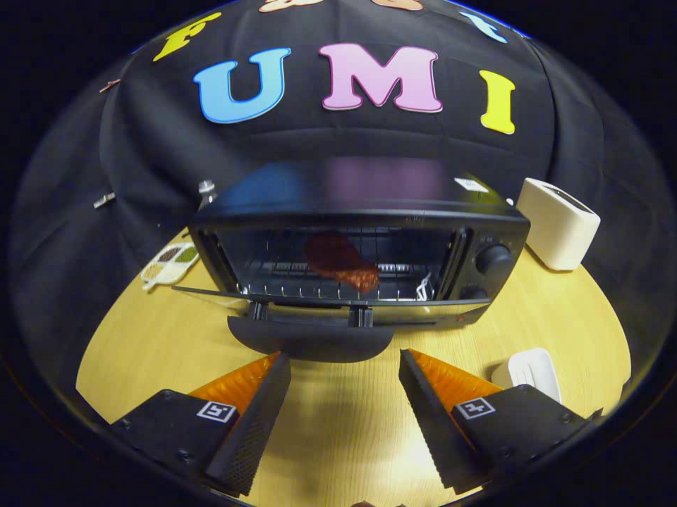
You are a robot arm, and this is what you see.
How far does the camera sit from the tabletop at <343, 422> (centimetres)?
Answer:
Around 17.1 centimetres.
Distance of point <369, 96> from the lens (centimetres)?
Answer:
About 54.7 centimetres from the camera.
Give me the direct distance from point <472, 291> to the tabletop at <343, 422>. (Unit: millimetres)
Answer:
That's roughly 199 millimetres.
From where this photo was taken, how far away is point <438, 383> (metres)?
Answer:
Point <438, 383> sits about 0.092 metres away.
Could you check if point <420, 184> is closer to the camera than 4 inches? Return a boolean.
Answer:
False
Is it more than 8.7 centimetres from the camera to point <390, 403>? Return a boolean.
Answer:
True
